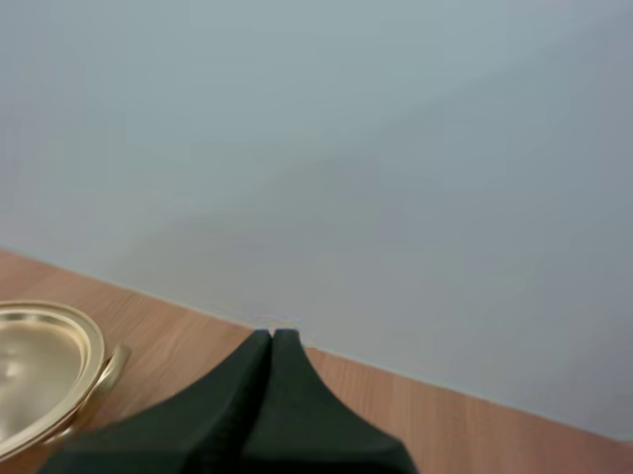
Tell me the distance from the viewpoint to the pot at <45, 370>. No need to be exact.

Roughly 307 millimetres.

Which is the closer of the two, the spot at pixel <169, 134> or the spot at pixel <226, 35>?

The spot at pixel <226, 35>.

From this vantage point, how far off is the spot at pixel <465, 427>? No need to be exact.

Roughly 397 millimetres.

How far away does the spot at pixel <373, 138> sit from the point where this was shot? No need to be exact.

Roughly 343 millimetres.

